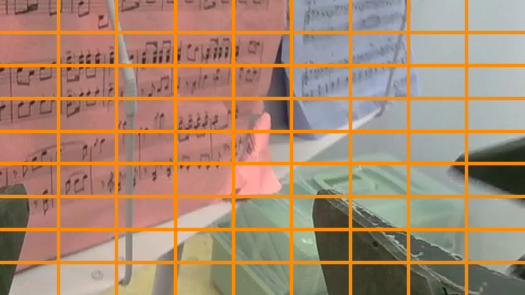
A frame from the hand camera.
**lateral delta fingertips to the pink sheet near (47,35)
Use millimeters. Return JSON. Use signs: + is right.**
{"right_mm": -46}

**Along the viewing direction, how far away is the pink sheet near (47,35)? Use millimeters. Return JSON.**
{"answer_mm": 177}

